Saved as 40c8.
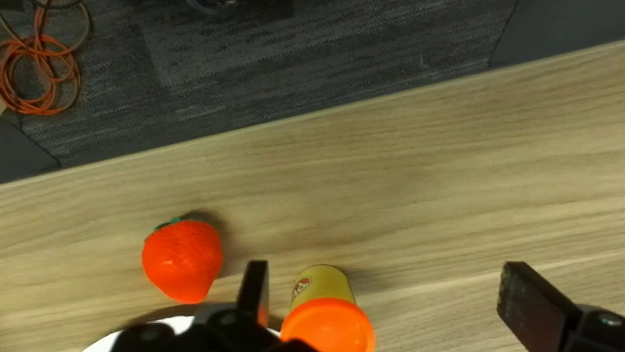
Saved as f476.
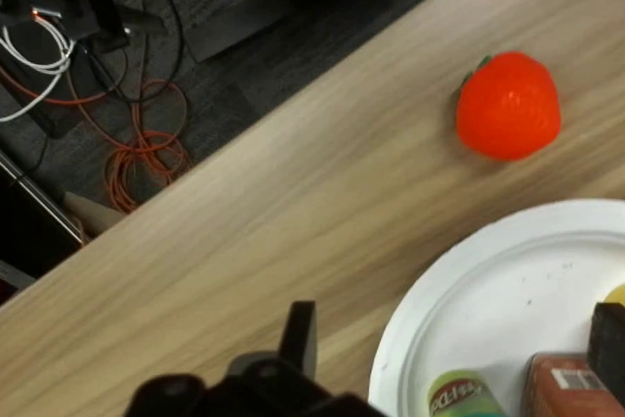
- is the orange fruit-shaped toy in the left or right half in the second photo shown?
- right
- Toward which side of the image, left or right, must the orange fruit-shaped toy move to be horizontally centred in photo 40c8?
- right
